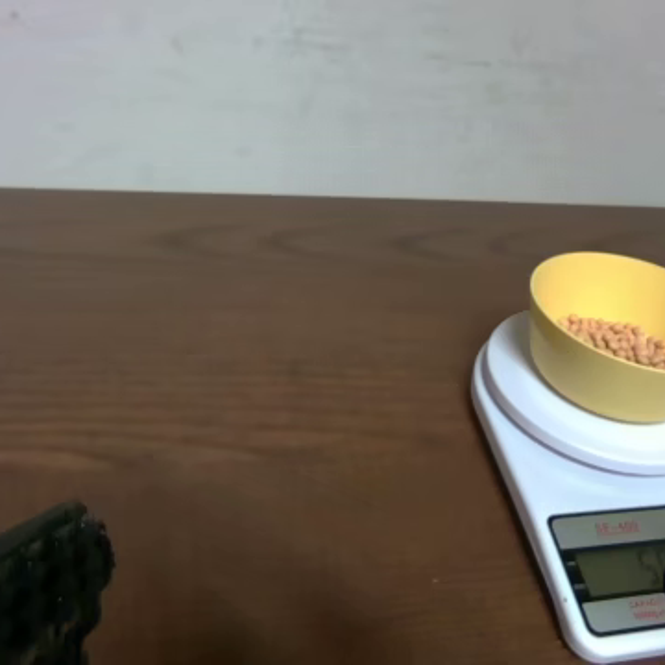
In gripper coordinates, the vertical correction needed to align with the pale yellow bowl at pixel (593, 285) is 2.7 inches down.
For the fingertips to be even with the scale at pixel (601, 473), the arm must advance 6.8 inches.
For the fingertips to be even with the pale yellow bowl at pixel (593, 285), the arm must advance 11.2 inches.
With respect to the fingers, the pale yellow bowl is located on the right.
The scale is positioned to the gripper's right.
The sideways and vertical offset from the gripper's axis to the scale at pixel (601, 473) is 4.2 inches right and 5.0 inches down.
